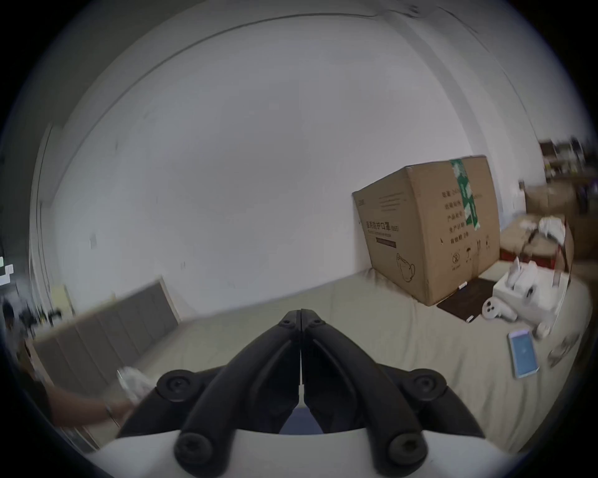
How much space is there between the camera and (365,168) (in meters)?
1.045

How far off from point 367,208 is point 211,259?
1027 mm

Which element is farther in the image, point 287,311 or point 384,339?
point 287,311

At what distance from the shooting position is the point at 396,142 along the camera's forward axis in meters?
1.021

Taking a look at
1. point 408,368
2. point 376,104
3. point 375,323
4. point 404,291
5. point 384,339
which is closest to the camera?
point 408,368

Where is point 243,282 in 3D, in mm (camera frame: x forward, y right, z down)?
(1110, -365, 284)

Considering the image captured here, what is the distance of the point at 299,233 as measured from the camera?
108.7 cm

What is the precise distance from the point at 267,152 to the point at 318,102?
525mm

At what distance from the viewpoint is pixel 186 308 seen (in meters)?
1.124

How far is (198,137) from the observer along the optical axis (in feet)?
3.310

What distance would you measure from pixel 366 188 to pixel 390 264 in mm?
395

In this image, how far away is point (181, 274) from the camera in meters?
1.103

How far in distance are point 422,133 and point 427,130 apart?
0.084 metres

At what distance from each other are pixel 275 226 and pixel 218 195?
43.6 cm

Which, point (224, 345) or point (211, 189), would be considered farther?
point (211, 189)

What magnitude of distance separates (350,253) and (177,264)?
122.6 centimetres

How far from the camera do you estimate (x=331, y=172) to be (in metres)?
1.050

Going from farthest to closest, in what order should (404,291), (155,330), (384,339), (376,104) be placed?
(376,104)
(155,330)
(404,291)
(384,339)

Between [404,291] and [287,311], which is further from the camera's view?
[287,311]

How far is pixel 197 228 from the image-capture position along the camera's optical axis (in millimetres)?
1076

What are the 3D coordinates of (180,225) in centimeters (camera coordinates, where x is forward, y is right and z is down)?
(107.1, -83.9, -9.9)

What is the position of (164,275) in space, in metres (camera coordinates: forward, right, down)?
(1.101, -1.042, 0.286)

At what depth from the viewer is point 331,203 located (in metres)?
1.070
